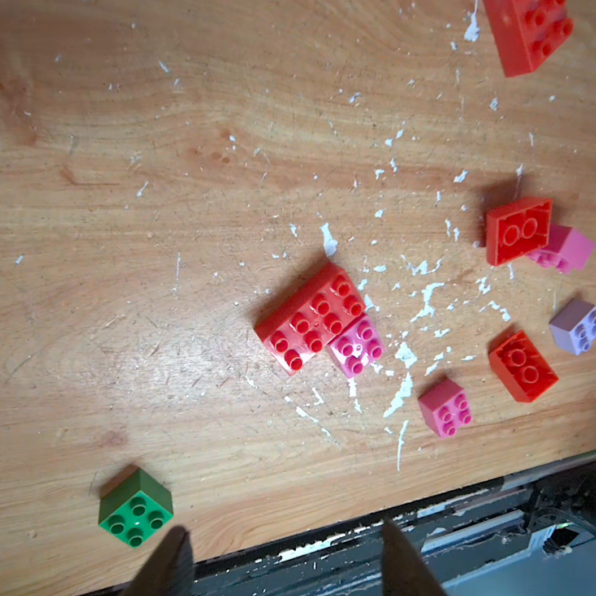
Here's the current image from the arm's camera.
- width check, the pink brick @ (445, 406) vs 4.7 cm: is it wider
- no
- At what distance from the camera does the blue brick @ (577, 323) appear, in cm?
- 32.1 cm
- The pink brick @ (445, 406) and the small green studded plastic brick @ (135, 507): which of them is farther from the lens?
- the pink brick
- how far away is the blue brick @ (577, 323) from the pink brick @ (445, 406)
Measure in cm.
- 13.8 cm
